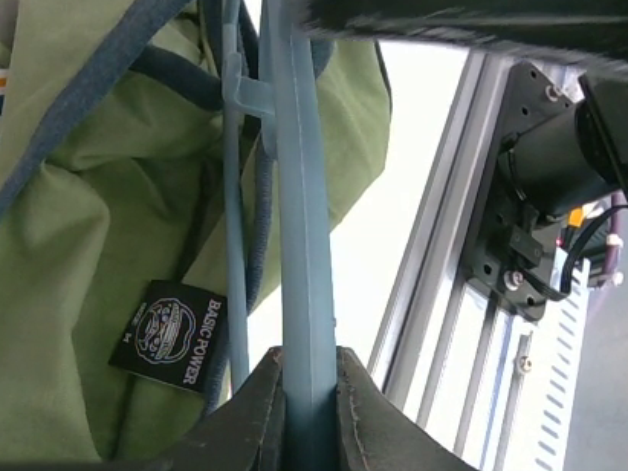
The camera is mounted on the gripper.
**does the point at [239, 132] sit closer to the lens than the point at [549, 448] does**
yes

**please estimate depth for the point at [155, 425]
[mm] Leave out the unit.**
223

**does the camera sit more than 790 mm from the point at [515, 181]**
no

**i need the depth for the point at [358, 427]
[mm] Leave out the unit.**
93

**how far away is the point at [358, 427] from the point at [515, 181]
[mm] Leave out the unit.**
339

